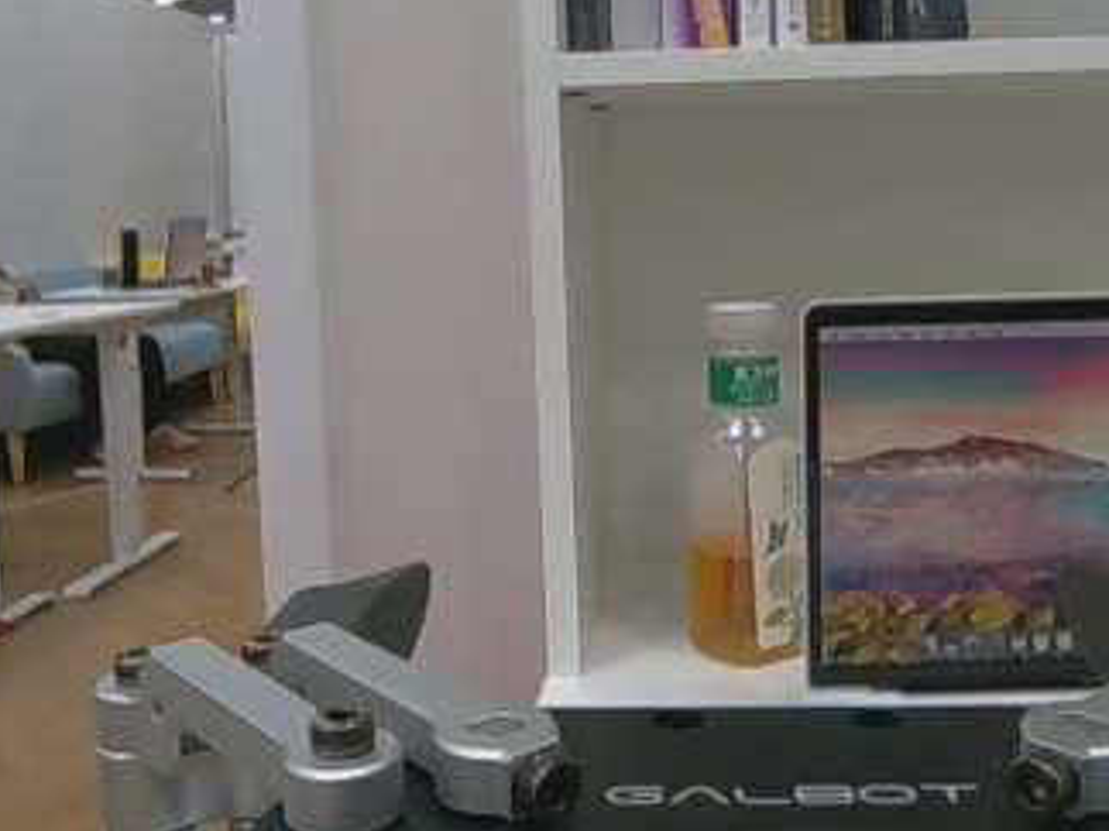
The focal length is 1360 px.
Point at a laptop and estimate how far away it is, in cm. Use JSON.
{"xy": [1059, 482], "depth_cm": 65.9}
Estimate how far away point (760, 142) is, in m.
0.960
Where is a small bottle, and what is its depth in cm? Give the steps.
Position in the image: (746, 485)
Edge pixels: (745, 303), (745, 664)
Size in pixels = 664 - 303 = 361 px
Real size ≈ 20.2 cm
Depth = focal length * real size / size in pixels = 1360 * 20.2 / 361 = 76.1 cm
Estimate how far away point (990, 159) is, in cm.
95.5
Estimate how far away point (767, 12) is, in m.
0.779
